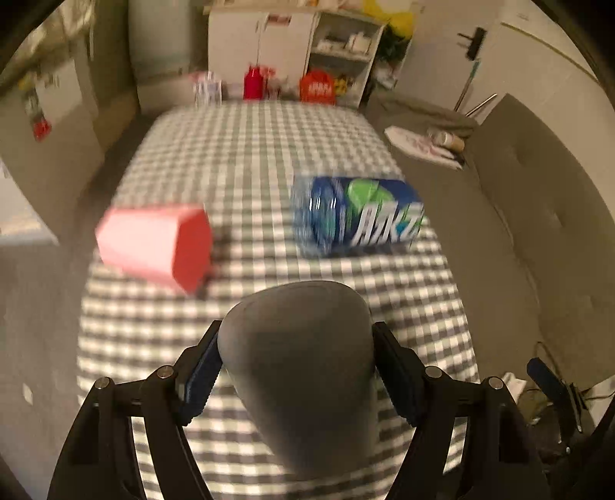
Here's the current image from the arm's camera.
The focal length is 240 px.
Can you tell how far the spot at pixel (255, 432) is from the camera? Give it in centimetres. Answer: 14.2 centimetres
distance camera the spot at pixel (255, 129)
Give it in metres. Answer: 0.323 metres
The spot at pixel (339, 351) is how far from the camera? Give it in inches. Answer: 3.3 inches
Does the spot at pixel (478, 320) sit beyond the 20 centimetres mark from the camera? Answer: Yes
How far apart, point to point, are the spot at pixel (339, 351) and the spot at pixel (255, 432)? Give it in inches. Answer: 4.7 inches
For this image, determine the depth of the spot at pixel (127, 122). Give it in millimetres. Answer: 1139 millimetres
